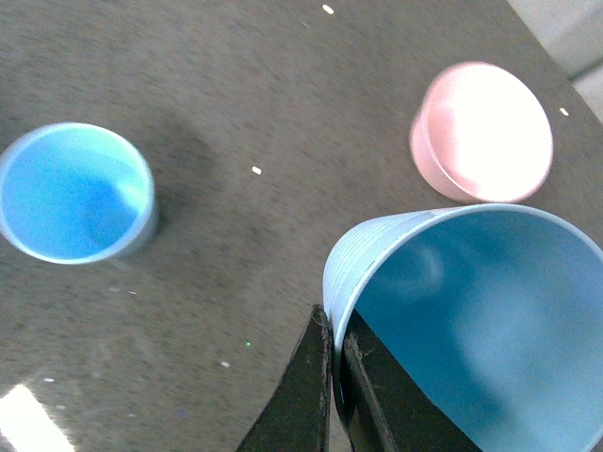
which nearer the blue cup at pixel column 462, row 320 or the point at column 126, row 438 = blue cup at pixel column 462, row 320
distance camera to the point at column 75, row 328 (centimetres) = 26
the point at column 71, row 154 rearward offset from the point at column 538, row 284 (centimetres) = 10
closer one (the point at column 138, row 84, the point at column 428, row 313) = point at column 428, row 313
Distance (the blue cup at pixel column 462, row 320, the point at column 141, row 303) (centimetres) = 21
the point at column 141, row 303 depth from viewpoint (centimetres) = 27
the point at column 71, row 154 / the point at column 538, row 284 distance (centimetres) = 24
